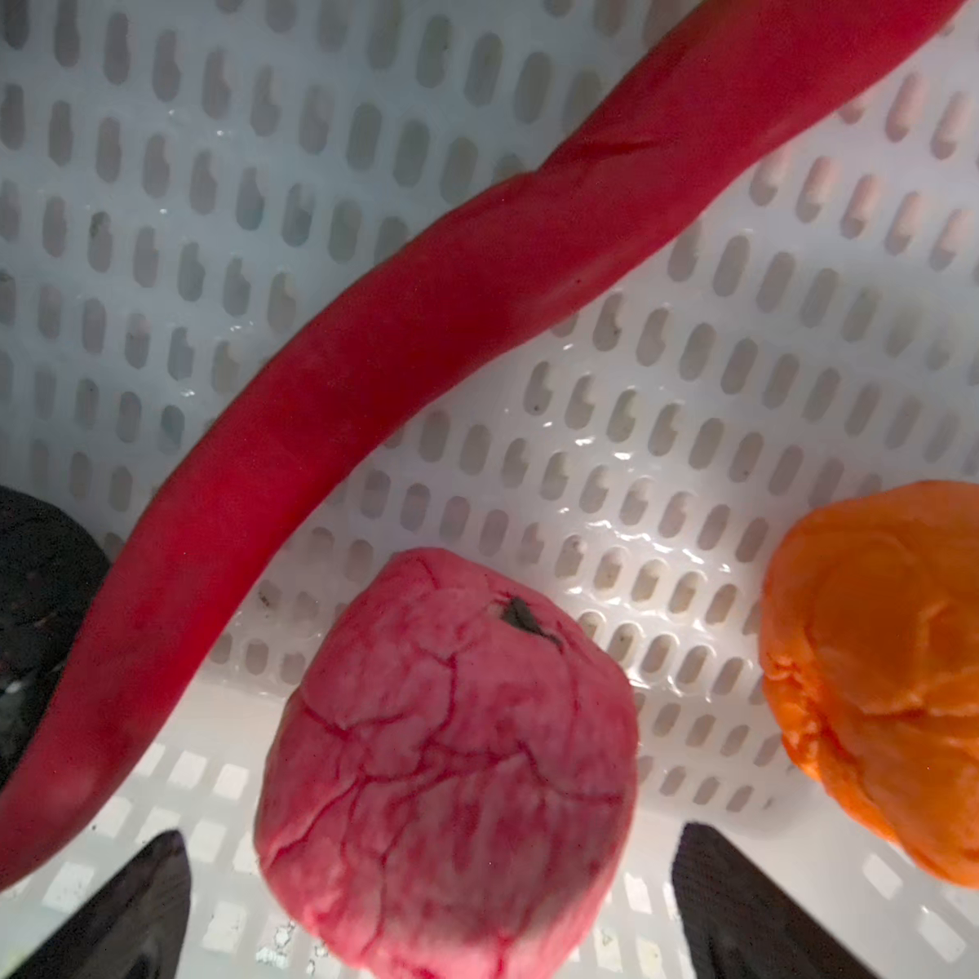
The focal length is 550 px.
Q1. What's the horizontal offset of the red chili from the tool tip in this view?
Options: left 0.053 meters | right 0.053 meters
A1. right 0.053 meters

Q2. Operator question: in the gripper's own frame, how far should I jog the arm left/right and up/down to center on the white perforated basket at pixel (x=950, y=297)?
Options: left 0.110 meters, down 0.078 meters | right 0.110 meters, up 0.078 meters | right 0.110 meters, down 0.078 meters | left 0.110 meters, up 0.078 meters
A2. right 0.110 meters, up 0.078 meters

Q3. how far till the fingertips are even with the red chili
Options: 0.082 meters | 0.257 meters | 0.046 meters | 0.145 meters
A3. 0.046 meters

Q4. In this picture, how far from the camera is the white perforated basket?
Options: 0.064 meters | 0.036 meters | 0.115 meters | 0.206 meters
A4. 0.115 meters

